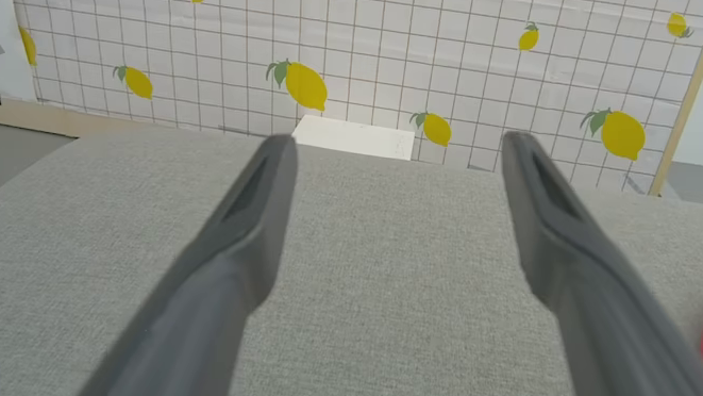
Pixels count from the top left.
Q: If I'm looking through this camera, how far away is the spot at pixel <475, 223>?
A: ~38.2 centimeters
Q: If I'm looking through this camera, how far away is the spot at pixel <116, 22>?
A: ~95.0 centimeters
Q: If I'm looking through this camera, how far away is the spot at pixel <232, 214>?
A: ~8.8 centimeters
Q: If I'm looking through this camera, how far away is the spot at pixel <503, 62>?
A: ~86.8 centimeters
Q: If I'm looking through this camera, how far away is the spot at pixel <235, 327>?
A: ~8.0 centimeters
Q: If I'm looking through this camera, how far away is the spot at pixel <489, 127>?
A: ~93.8 centimeters
